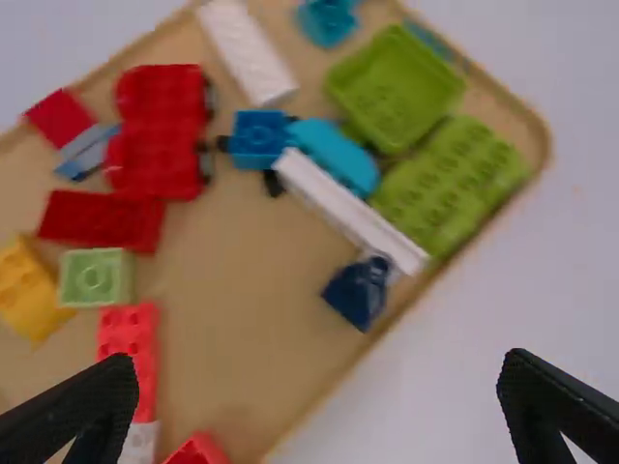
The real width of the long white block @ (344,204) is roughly 0.7 inches.
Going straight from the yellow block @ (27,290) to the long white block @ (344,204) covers 7.4 inches.
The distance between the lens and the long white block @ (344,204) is 8.3 inches.
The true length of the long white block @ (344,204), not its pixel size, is 3.9 inches.
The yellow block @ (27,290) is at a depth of 8.4 inches.
